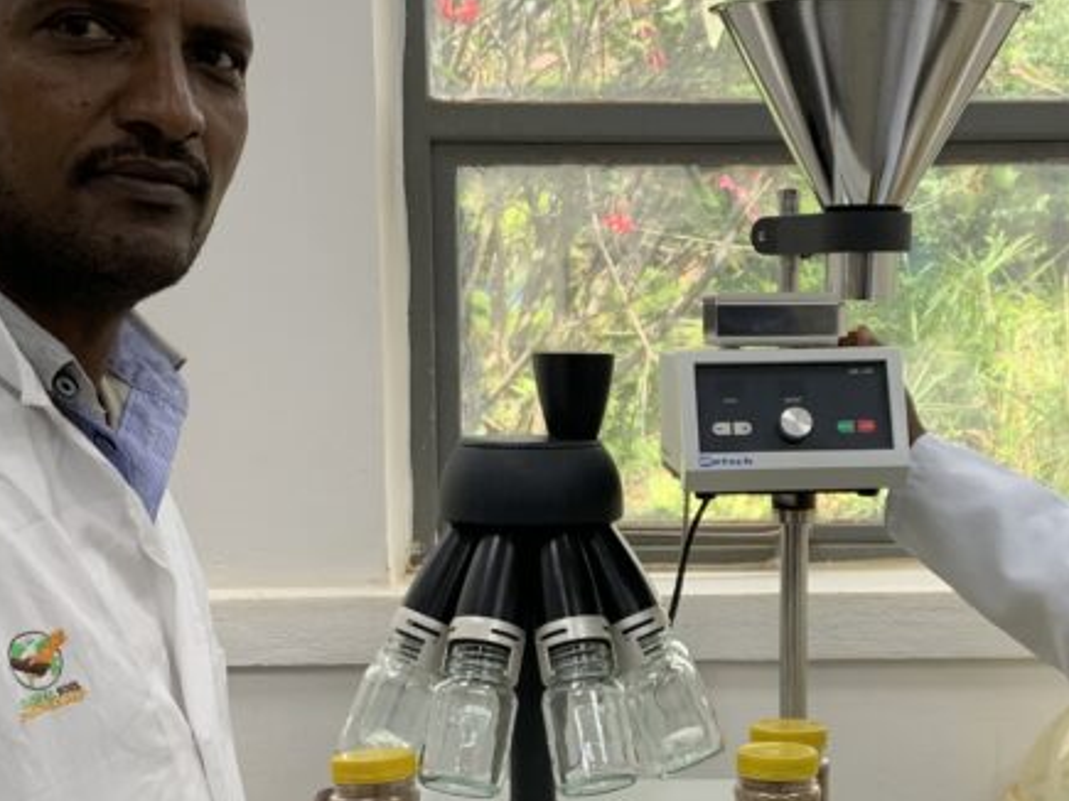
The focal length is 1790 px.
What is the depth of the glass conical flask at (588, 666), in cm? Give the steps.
Edge pixels: (558, 536), (602, 795)
Real size ≈ 23.7 cm
Apparent size = sqrt((602 - 558)^2 + (795 - 536)^2) = 263 px
Distance = focal length * real size / apparent size = 1790 * 23.7 / 263 = 161.3 cm
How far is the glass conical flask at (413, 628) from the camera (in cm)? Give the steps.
Edge pixels: (447, 526), (388, 747)
Real size ≈ 21.0 cm
Apparent size = sqrt((447 - 388)^2 + (747 - 526)^2) = 229 px
Distance = focal length * real size / apparent size = 1790 * 21.0 / 229 = 164.1 cm
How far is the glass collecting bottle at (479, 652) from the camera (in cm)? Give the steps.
Edge pixels: (499, 534), (456, 795)
Real size ≈ 23.8 cm
Apparent size = sqrt((499 - 456)^2 + (795 - 534)^2) = 265 px
Distance = focal length * real size / apparent size = 1790 * 23.8 / 265 = 160.8 cm
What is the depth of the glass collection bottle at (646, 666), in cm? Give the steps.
Edge pixels: (617, 526), (682, 772)
Real size ≈ 23.6 cm
Apparent size = sqrt((682 - 617)^2 + (772 - 526)^2) = 254 px
Distance = focal length * real size / apparent size = 1790 * 23.6 / 254 = 166.3 cm
